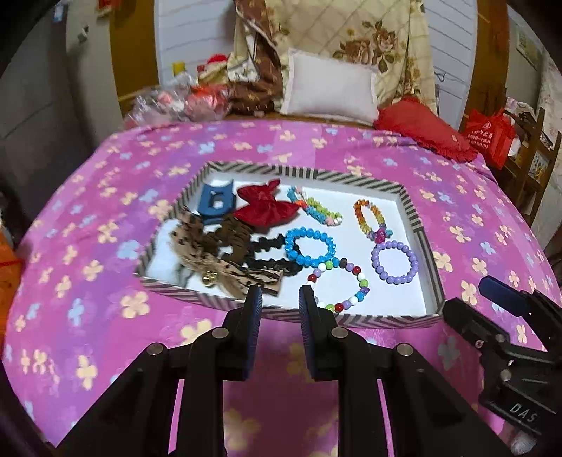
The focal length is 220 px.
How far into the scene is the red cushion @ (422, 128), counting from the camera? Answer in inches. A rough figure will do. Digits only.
22
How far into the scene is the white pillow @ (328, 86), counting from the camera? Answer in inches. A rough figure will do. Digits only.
28
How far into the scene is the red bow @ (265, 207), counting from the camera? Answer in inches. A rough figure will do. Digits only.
11
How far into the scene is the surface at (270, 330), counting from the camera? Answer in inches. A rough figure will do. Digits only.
7
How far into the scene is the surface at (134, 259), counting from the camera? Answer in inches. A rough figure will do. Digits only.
9
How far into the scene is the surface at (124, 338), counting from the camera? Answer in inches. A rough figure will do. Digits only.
7
